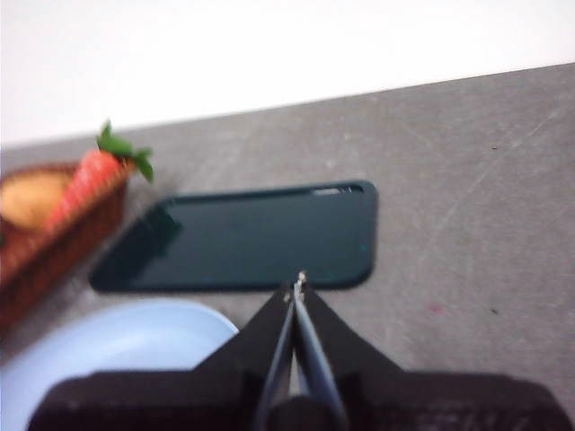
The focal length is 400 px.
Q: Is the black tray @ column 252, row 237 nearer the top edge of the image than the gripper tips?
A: Yes.
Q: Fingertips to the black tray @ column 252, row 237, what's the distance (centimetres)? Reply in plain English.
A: Distance from the fingertips to the black tray @ column 252, row 237: 27.5 centimetres.
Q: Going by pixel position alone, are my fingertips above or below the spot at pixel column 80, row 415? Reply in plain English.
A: The fingertips appear above the spot at pixel column 80, row 415 in the picture.
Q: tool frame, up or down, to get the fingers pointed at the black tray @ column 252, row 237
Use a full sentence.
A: Go down.
